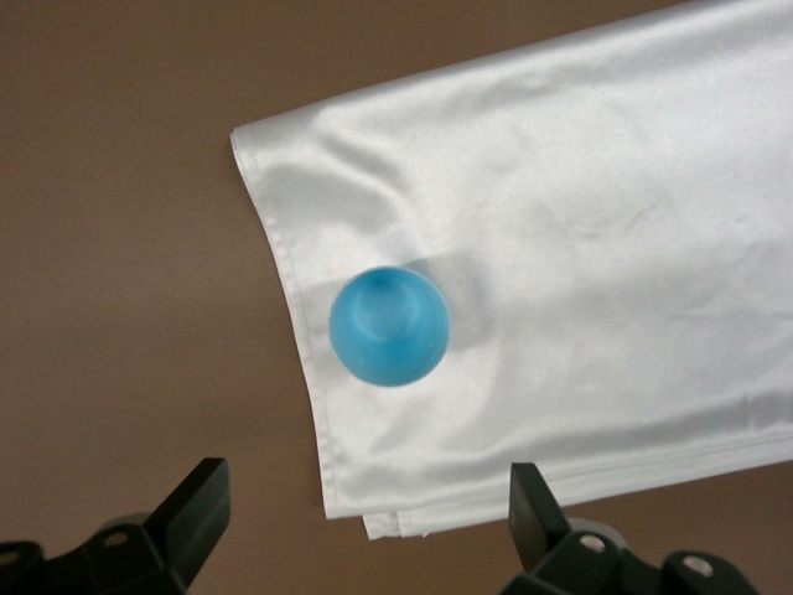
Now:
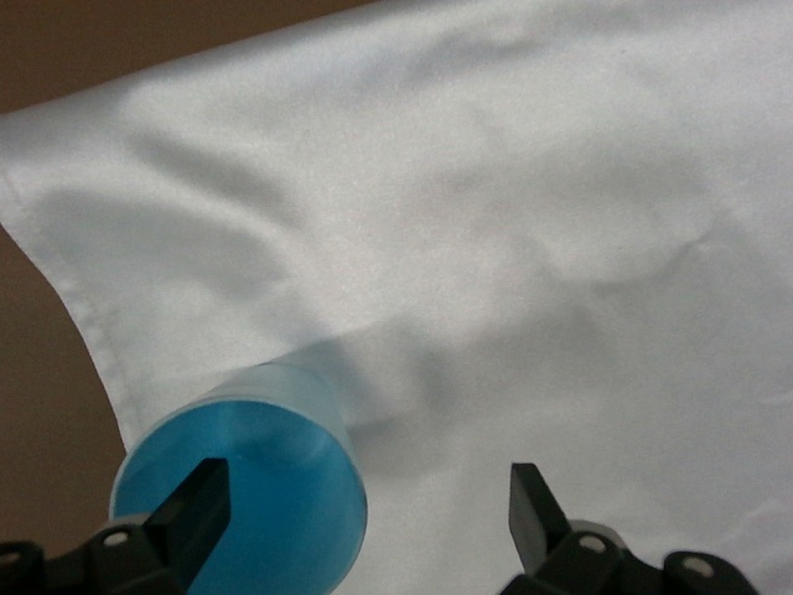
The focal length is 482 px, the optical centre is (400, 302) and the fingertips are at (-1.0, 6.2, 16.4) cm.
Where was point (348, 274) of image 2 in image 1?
[433, 221]
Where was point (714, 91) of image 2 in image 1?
[659, 118]
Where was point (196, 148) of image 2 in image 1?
[352, 143]
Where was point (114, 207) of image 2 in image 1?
[306, 176]
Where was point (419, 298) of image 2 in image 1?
[474, 237]
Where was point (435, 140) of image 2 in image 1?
[488, 143]
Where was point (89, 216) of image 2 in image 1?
[292, 181]
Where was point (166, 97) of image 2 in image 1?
[339, 114]
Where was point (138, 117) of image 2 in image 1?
[323, 125]
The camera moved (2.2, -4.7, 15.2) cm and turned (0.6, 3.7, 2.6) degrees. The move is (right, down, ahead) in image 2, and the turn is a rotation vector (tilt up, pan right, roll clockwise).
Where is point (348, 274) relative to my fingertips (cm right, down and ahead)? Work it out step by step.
Same point in image 1: (433, 221)
Lens distortion: small
Without the rotation = (433, 221) rotated by (-0.6, -3.7, -2.6) degrees = (398, 226)
Parallax in x = 398 - 348 = 50 px
Pixels from centre = 398 - 400 = -2 px
Depth = (focal length * move right - pixels from centre * move ahead) / parallax = (482 * 2.2 - (-2) * 15.2) / 50 = (1060.4 - (-30.4)) / 50 = 1090.8 / 50 = 21.8 cm
Right of the camera = (x - centre x) * depth / focal length = (348 - 400) * 21.8 / 482 = -2.4 cm
Down from the camera = (y - centre y) * depth / focal length = (274 - 302) * 21.8 / 482 = -1.3 cm
Offset = (right, down, depth) - fingertips = (-2.4, -1.3, 21.8) - (-1.0, 6.2, 16.4) = (-1.4, -7.5, 5.4) cm
Between the fingers? no
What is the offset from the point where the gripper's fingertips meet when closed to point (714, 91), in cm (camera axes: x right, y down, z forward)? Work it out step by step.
Same point in image 1: (659, 118)
Lens distortion: small
Without the rotation = (659, 118) rotated by (-0.6, -3.7, -2.6) degrees = (611, 119)
Parallax in x = 611 - 714 = -103 px
Pixels from centre = 611 - 400 = 211 px
Depth = (focal length * move right - pixels from centre * move ahead) / parallax = (482 * 2.2 - 211 * 15.2) / (-103) = (1060.4 - 3207.2) / (-103) = -2146.8 / (-103) = 20.8 cm
Right of the camera: about 13.7 cm
Down from the camera: about -9.3 cm
Offset = (right, down, depth) - fingertips = (13.7, -9.3, 20.8) - (-1.0, 6.2, 16.4) = (14.7, -15.5, 4.4) cm
Between the fingers? no
